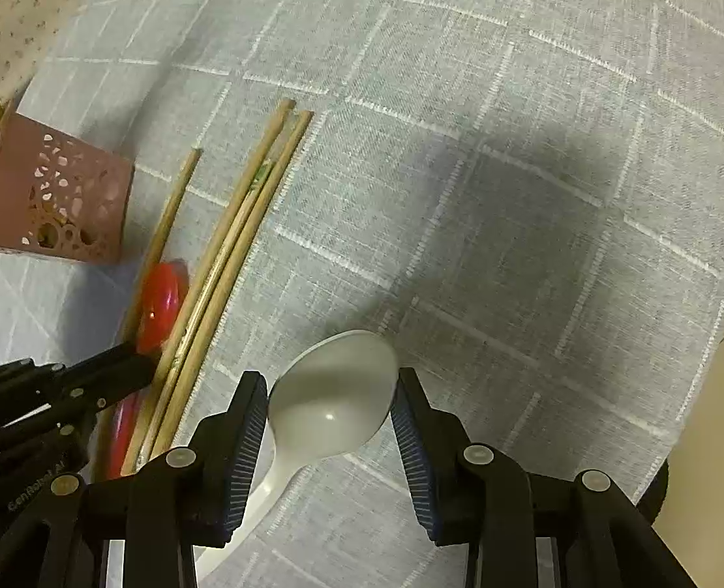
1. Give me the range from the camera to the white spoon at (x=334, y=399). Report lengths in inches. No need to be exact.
5 in.
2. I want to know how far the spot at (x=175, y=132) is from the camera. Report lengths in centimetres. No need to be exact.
21 cm.
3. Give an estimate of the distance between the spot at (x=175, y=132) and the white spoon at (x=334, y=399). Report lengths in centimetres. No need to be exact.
19 cm.
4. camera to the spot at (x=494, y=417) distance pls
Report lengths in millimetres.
151 mm.
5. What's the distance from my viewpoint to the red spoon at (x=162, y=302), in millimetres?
192 mm.
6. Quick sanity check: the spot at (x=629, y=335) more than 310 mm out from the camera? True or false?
False.
